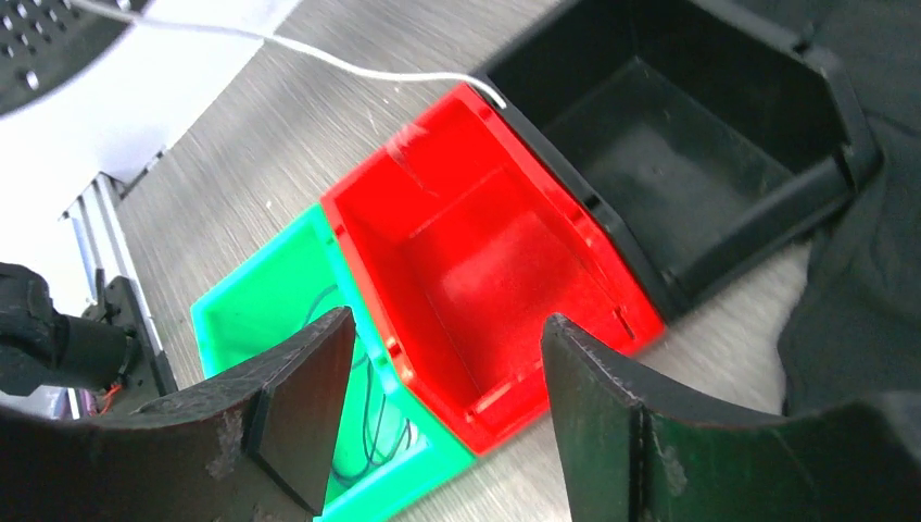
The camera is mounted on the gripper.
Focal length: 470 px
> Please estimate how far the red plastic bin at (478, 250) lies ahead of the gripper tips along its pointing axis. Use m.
0.139 m
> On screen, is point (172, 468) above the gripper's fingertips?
Nope
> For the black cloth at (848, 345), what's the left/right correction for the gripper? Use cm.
Right 18.5 cm
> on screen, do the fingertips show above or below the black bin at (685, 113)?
Below
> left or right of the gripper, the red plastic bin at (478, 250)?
Right
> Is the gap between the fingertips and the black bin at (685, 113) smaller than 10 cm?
Nope
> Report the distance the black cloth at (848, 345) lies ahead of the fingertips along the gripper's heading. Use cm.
2.7 cm
